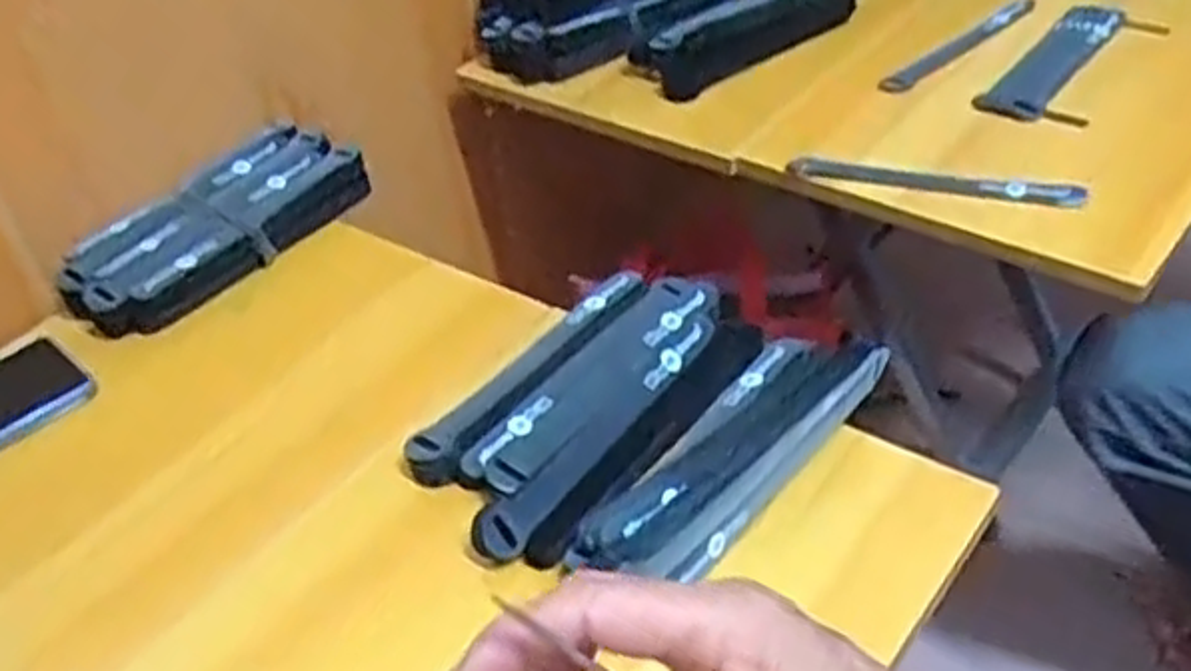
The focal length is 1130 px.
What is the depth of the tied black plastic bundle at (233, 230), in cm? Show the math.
Endpoints: (73, 314), (351, 146)
Actual size ≈ 23.1 cm
Size in the image = sqrt((351 - 73)^2 + (314 - 146)^2) = 325 px
Depth = focal length * actual size / size in the image = 1130 * 23.1 / 325 = 80.3 cm
